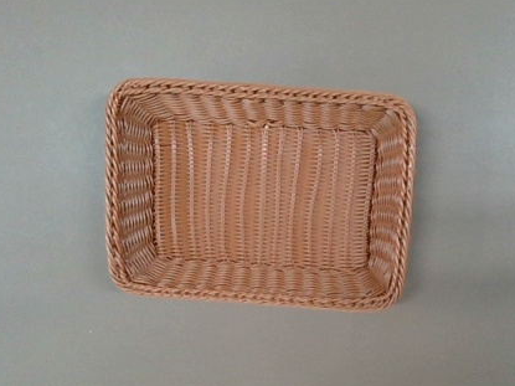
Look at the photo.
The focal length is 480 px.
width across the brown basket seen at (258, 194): 241 mm
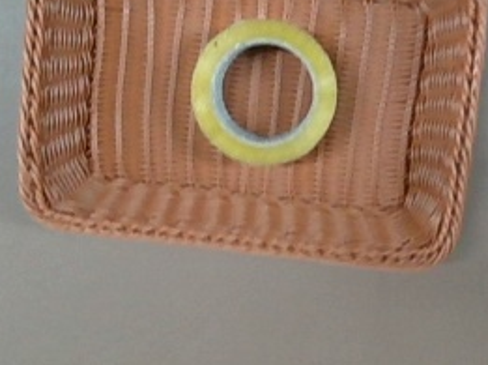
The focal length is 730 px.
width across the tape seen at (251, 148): 111 mm
